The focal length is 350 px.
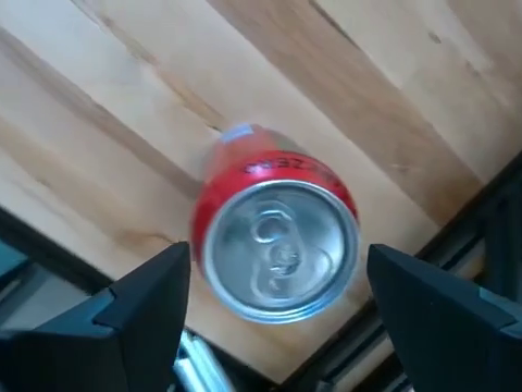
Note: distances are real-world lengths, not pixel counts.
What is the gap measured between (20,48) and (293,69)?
162 mm

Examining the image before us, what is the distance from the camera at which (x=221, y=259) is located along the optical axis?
0.121m

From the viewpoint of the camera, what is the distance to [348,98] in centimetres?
23.1

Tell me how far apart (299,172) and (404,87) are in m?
0.152

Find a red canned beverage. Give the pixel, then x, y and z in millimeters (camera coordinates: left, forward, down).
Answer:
[275, 251], at (-5, 121, 19)

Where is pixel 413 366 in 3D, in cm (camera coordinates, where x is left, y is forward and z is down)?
(-3.6, 8.3, 4.0)

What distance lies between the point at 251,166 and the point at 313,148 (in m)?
0.123

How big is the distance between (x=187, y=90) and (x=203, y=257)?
13.3 centimetres

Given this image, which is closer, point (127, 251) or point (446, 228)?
point (127, 251)

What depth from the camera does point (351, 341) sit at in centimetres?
27.7

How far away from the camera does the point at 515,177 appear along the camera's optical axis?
248 mm

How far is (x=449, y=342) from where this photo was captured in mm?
71

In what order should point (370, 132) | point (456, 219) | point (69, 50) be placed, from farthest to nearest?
point (456, 219)
point (370, 132)
point (69, 50)

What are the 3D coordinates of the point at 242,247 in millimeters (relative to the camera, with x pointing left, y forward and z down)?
(6, 121, 18)

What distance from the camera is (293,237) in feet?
0.398

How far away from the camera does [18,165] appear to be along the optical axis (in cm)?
22.0

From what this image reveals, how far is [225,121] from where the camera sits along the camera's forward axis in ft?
0.742

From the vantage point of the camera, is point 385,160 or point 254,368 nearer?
point 385,160
